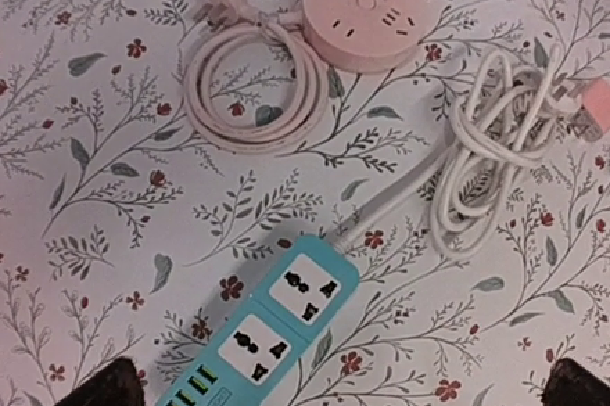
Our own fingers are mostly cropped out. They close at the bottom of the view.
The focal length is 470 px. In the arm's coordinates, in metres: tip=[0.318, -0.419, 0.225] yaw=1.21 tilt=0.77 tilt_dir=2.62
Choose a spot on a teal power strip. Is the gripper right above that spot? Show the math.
Teal power strip: pixel (261, 345)
Where the gripper would land: (295, 337)
Gap right in the picture ≈ -0.021 m
Gap up in the picture ≈ -0.006 m
Picture right, in the arm's axes = (cos(yaw), sin(yaw)) = (cos(1.21), sin(1.21)) = (0.353, 0.936)
Picture up, in the arm's axes = (-sin(yaw), cos(yaw)) = (-0.936, 0.353)
Move = gap right * picture right + gap up * picture up = -0.021 * (0.353, 0.936) + (-0.006) * (-0.936, 0.353) = (-0.002, -0.022) m
Goal = tip + move = (0.318, -0.419) + (-0.002, -0.022) = (0.316, -0.441) m
Length of the move = sqrt((-0.002)^2 + (-0.022)^2) = 0.022 m
Lined up (within 0.02 m)? 0.022 >= 0.02, so no
